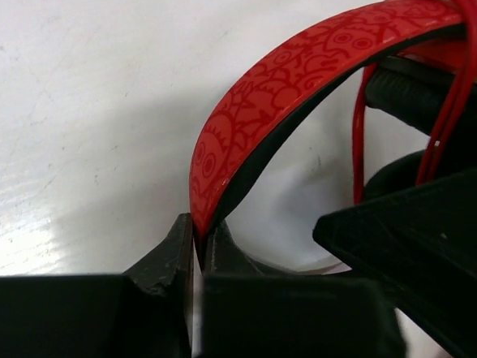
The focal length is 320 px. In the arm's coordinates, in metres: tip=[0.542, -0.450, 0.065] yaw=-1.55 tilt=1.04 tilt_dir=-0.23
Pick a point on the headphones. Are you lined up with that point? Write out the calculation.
Headphones: at (410, 42)
Spot straight below the gripper: (182, 223)
Offset right in the image ≈ 0.045 m
Offset up in the image ≈ 0.060 m
Image right, in the arm's axes = (cos(yaw), sin(yaw)) = (cos(-1.55), sin(-1.55)) = (0.021, -1.000)
Image up, in the arm's axes = (-sin(yaw), cos(yaw)) = (1.000, 0.021)
Move = offset right * image right + offset up * image up = 0.045 * (0.021, -1.000) + 0.060 * (1.000, 0.021) = (0.061, -0.044) m
New position = tip + move = (0.542, -0.450) + (0.061, -0.044) = (0.603, -0.494) m
Length of the move = sqrt(0.061^2 + (-0.044)^2) = 0.075 m
Lined up (within 0.02 m)? 0.075 >= 0.02, so no
